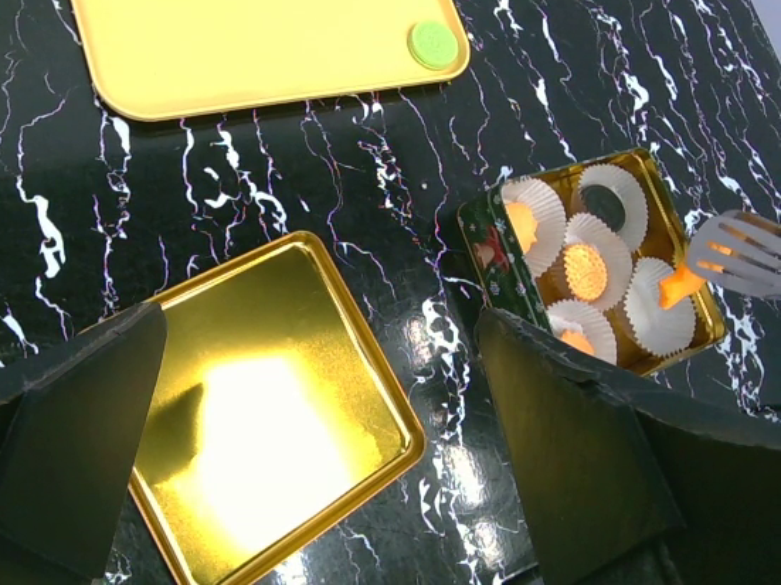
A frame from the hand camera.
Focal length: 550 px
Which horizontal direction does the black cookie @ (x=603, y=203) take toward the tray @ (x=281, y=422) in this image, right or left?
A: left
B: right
A
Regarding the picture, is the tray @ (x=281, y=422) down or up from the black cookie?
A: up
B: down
B
